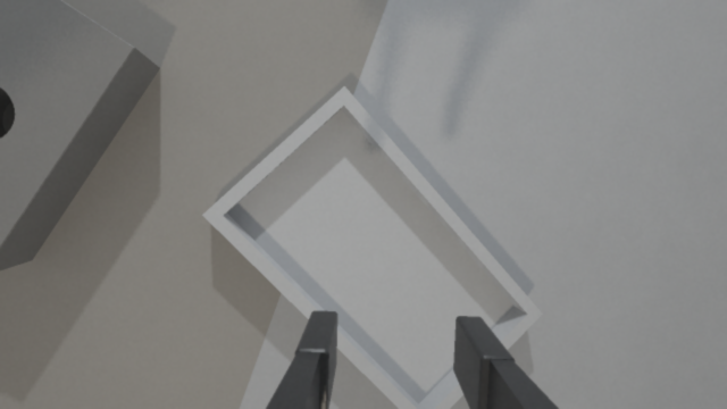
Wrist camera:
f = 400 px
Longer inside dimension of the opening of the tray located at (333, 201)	18 cm
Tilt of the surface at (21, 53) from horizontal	0 deg
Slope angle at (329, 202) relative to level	0 deg
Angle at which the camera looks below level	79 deg
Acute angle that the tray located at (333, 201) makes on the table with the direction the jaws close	46 deg
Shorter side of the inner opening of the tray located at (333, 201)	9 cm
